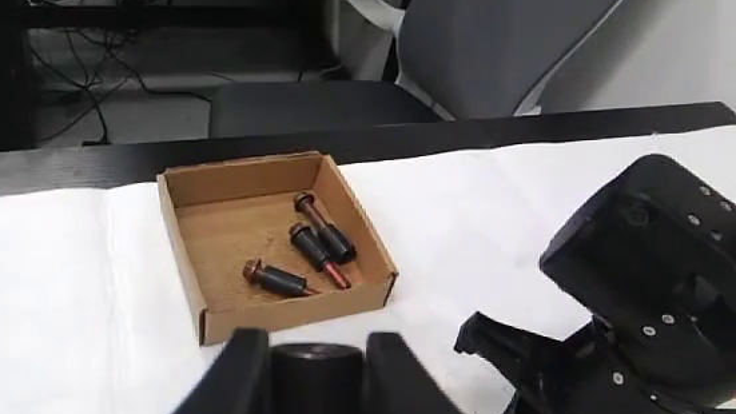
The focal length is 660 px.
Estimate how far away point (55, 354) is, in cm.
45.7
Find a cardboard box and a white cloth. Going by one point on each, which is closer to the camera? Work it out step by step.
Cardboard box: pixel (230, 213), depth ≈ 58.3 cm
White cloth: pixel (39, 350), depth ≈ 45.8 cm
Depths: 45.8 < 58.3
Answer: white cloth
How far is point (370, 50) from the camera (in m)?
1.836
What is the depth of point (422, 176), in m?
0.658
